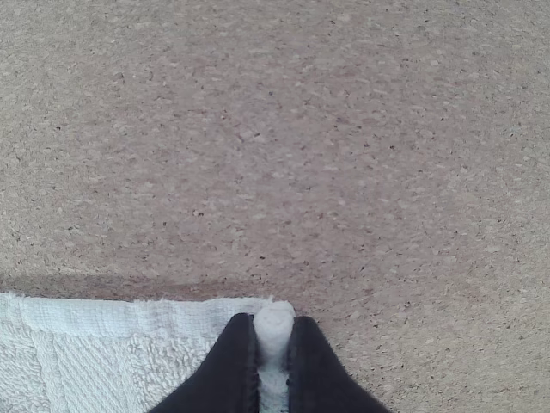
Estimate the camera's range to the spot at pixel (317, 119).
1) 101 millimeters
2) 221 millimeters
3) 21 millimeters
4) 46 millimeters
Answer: 1
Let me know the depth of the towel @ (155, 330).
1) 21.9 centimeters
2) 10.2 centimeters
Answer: 2
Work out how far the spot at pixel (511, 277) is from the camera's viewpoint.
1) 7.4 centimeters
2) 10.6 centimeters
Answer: 2
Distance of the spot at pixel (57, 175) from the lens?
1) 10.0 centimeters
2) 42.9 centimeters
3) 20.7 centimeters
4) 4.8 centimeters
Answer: 1
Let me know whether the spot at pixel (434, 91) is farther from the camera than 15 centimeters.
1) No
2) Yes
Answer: 1
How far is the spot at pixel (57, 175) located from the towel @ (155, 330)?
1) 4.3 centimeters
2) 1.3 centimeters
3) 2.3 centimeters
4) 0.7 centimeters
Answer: 1
